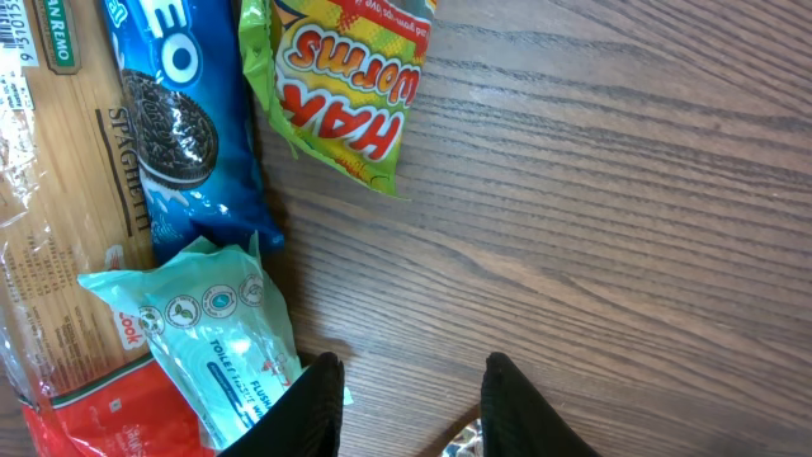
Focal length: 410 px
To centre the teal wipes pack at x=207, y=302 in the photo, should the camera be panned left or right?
left

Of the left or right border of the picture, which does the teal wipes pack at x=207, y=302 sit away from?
right

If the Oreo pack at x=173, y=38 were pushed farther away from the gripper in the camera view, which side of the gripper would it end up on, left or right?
left

